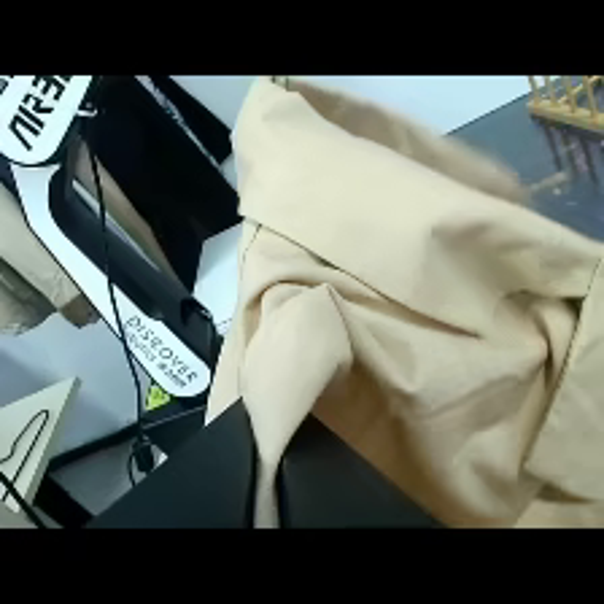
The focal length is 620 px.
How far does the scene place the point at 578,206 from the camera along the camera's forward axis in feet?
2.348

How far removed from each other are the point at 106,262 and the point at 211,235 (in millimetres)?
650

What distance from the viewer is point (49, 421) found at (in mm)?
984

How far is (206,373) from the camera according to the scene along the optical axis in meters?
0.662

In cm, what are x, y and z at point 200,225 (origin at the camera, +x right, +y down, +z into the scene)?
(-12.0, -21.5, 121.5)

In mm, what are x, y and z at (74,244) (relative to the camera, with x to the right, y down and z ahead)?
(-178, -86, 589)

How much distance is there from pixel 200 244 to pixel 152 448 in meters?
0.563

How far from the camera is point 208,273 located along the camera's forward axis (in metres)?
1.121

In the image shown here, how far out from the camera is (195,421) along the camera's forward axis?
68.6 centimetres

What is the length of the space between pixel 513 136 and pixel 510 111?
0.084 meters

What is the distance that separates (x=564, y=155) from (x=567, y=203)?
0.114 meters

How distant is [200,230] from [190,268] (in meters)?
0.083

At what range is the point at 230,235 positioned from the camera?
119.4 centimetres

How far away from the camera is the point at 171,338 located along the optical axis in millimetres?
645

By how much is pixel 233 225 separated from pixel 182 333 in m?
0.648

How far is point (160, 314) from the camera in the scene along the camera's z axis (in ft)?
2.090

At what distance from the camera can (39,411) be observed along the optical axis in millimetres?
1037

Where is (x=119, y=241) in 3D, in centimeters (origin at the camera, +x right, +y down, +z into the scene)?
(-14.2, -9.3, 61.9)
